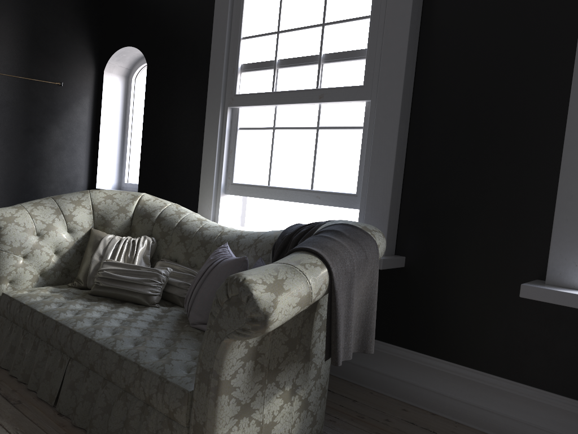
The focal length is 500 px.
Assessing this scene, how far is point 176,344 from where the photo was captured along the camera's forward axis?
250 centimetres

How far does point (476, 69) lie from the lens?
294 centimetres

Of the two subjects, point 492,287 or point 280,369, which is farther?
point 492,287

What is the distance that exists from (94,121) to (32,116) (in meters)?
0.68

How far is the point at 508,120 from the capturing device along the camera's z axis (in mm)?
2821

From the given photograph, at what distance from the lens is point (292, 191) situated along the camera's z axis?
376cm

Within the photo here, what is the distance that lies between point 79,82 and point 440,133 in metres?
4.15

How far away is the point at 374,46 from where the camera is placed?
10.7 feet

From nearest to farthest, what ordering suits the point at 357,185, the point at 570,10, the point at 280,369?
1. the point at 280,369
2. the point at 570,10
3. the point at 357,185

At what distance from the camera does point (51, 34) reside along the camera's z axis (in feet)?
17.1

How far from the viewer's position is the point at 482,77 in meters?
2.91

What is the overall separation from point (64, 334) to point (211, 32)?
2934 mm

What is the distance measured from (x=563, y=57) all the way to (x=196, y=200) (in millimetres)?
3049

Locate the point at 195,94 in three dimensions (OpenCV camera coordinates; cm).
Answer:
(-86, -121, 457)

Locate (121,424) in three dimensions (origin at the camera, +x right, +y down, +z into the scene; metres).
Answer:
(-0.77, 0.90, 2.29)

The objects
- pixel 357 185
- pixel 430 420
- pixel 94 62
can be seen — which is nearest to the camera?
pixel 430 420

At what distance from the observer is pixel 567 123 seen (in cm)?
251

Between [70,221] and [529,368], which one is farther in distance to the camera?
[70,221]

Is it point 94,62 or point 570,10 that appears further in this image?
point 94,62

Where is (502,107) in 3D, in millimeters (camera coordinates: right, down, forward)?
(1211, -681, 2845)

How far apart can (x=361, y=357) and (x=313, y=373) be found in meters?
1.13

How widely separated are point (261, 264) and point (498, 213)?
138 cm

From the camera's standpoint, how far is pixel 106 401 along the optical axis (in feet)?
7.83
